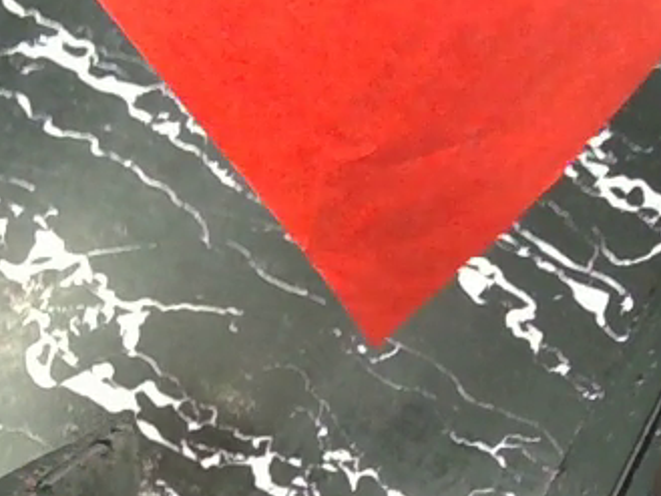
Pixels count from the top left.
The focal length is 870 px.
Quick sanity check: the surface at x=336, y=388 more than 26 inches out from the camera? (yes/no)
no

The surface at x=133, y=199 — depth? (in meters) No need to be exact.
0.42 meters

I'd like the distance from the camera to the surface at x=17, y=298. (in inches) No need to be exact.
15 inches

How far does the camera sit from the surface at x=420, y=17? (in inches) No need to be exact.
8 inches

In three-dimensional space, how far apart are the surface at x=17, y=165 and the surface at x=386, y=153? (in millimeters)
262 millimeters

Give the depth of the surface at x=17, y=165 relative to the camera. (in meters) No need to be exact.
0.42 meters

